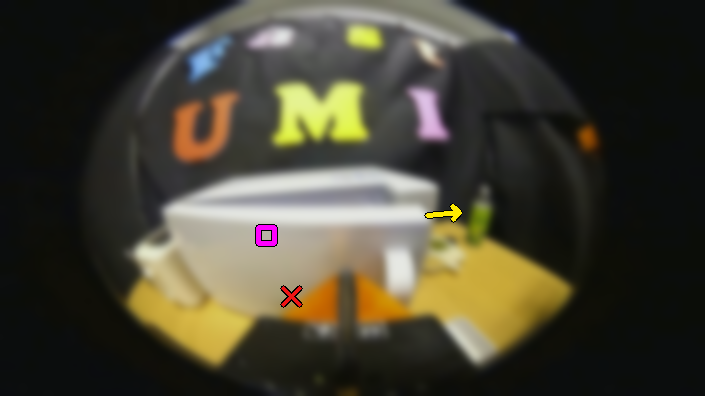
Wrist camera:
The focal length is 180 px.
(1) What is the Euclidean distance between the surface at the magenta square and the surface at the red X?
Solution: Approximately 8.7 cm.
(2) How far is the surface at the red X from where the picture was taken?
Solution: The depth is 14.9 cm.
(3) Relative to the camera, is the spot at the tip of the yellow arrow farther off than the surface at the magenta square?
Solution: yes
